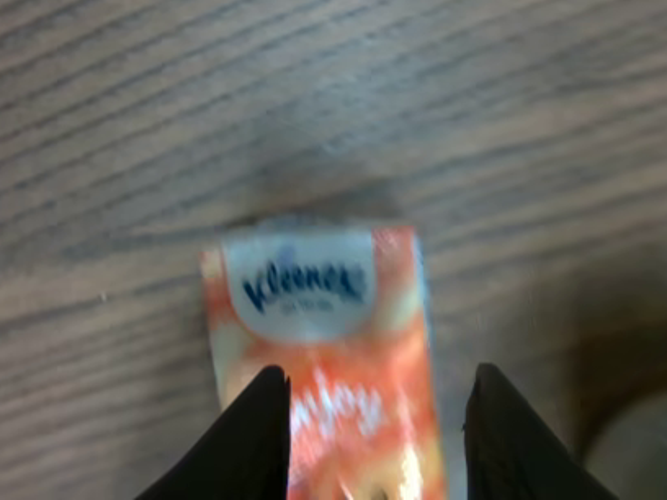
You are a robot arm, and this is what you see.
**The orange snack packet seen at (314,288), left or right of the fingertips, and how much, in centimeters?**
Left: 1.3 centimeters

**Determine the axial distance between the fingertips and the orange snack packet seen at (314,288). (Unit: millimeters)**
Around 33 millimeters

